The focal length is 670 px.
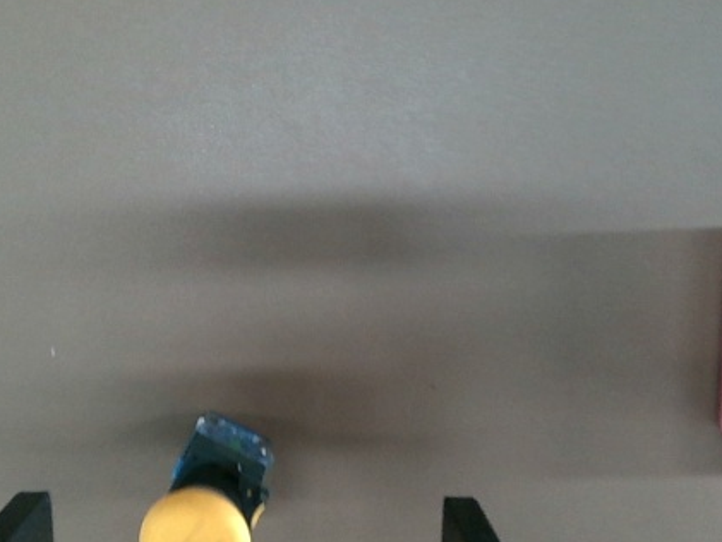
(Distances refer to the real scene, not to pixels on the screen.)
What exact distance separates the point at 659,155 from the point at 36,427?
29.8cm

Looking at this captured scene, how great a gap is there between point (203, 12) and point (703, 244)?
0.232 m

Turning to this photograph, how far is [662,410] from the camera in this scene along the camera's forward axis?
0.306 m

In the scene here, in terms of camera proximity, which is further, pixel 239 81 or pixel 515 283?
pixel 515 283

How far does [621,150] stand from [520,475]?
14.9 cm

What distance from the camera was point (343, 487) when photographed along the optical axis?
305mm

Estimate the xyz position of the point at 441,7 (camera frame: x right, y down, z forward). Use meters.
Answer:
(0.032, -0.107, 0.274)

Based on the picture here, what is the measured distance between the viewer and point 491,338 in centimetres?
29.7

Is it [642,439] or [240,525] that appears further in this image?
[642,439]

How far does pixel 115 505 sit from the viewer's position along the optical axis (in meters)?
0.300

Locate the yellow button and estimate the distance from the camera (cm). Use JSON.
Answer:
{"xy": [198, 539], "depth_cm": 22.1}

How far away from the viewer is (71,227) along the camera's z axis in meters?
0.279

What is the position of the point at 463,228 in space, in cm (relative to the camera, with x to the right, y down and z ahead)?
(4.3, -1.8, 28.9)

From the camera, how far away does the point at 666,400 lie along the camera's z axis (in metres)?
0.306

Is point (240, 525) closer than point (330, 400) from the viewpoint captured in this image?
Yes

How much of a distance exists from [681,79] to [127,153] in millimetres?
232

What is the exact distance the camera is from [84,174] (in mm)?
275

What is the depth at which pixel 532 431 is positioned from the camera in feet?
1.000
